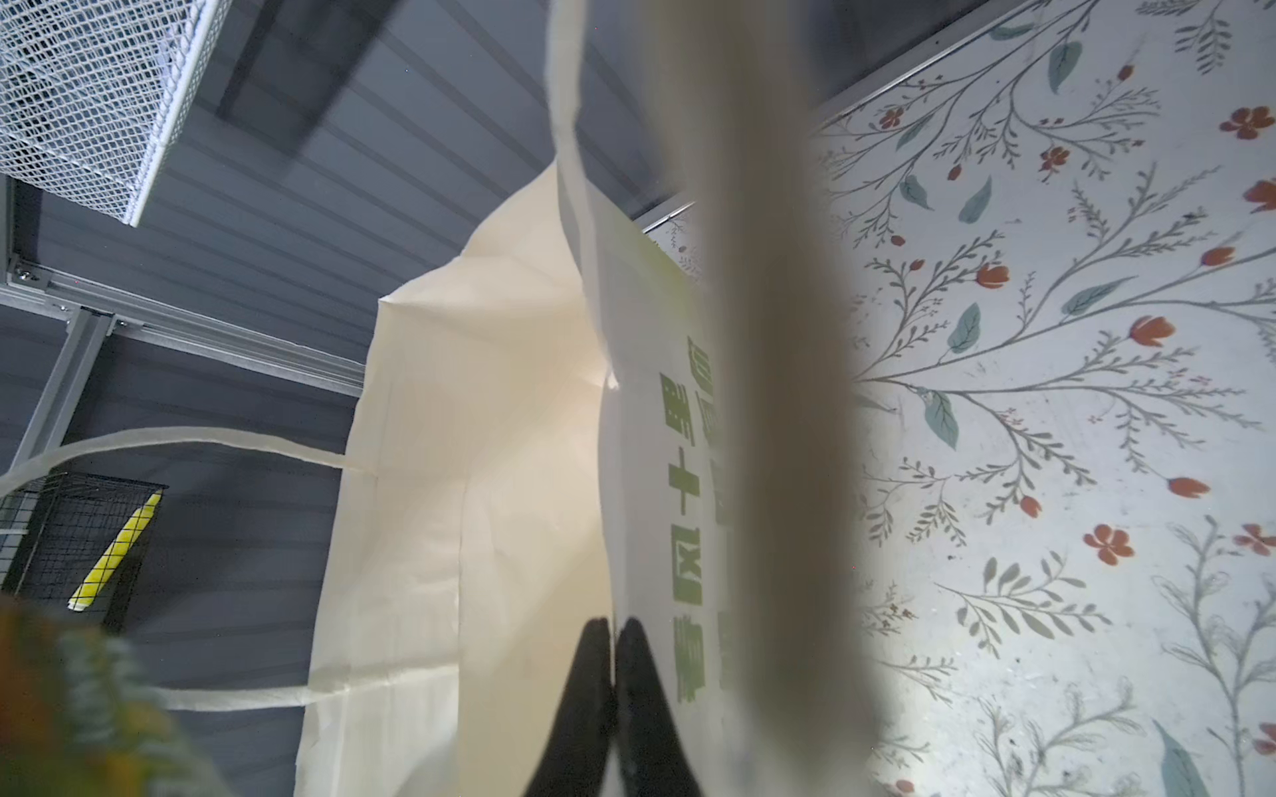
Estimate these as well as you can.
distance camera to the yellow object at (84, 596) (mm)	456
